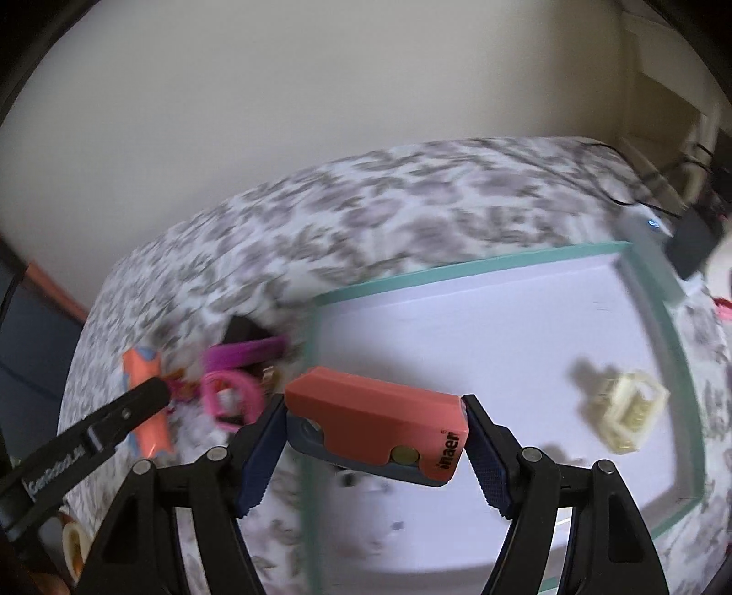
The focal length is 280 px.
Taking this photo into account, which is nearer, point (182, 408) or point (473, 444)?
point (473, 444)

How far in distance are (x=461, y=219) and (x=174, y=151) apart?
0.535 metres

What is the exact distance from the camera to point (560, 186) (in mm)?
248

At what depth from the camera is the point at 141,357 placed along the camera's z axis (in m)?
0.128

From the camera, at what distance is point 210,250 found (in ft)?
1.237

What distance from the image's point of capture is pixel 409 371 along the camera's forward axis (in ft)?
0.660

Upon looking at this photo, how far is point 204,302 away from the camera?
0.313 metres

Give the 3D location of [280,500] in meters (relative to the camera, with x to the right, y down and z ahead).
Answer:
(-0.071, 0.139, 0.179)

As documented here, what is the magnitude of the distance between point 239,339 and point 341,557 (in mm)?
189

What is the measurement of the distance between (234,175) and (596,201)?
0.573m

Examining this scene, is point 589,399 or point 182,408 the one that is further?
point 182,408

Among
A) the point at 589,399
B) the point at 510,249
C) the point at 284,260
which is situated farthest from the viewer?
the point at 284,260

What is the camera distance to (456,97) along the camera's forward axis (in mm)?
313

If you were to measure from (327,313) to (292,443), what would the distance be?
0.470 feet

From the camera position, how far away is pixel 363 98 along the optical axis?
12.84 inches

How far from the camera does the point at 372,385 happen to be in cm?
10.2

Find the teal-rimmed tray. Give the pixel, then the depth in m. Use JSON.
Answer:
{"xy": [460, 269], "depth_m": 0.203}

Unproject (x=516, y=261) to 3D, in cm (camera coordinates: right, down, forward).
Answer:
(11.3, -4.7, 19.4)
